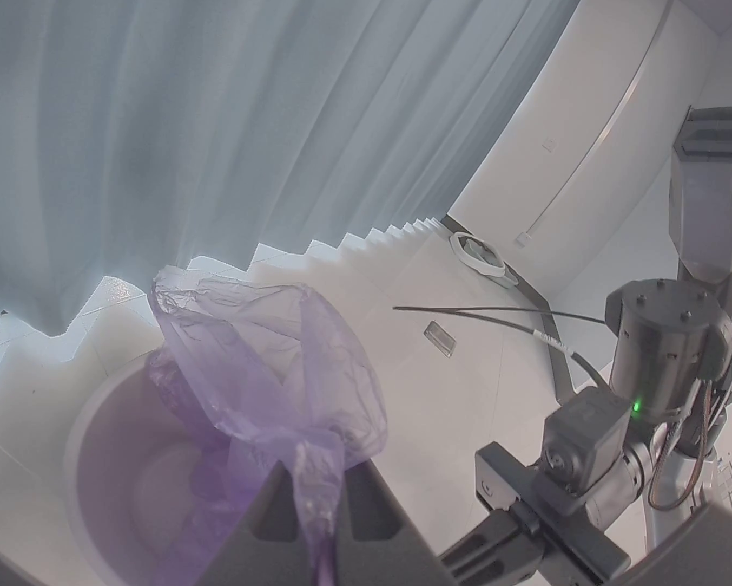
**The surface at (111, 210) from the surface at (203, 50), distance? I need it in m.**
Somewhere around 0.28 m.

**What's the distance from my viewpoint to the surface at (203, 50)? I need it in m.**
Looks like 0.22 m.

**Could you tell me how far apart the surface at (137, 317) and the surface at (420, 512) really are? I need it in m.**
The distance is about 0.67 m.

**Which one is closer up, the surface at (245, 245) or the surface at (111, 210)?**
The surface at (111, 210) is nearer the lens.

